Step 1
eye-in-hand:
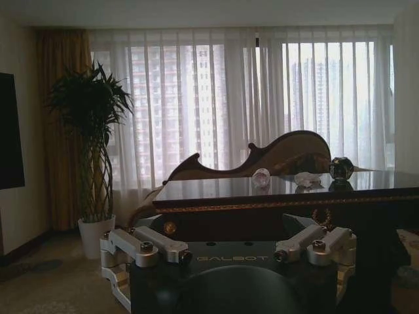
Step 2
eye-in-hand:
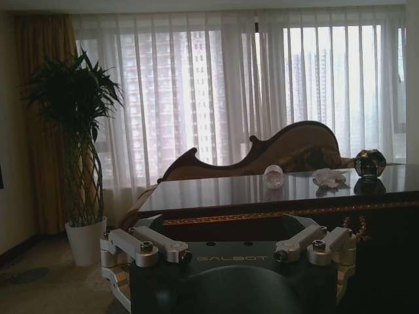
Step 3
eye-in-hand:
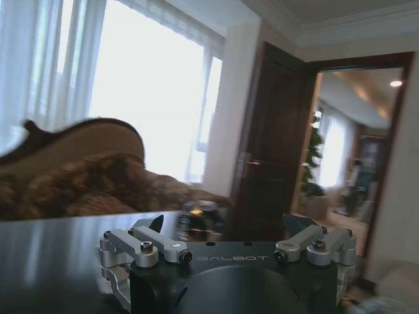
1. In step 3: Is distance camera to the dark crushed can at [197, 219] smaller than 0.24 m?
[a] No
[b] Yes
a
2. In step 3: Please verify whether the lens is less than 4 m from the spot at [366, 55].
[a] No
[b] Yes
b
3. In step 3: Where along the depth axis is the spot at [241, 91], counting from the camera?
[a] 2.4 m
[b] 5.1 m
a
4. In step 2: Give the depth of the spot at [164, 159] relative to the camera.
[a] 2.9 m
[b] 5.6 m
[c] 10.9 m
a
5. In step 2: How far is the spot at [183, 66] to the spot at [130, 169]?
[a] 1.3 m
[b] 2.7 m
a
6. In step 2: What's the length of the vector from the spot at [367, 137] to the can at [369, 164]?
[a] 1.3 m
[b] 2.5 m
b
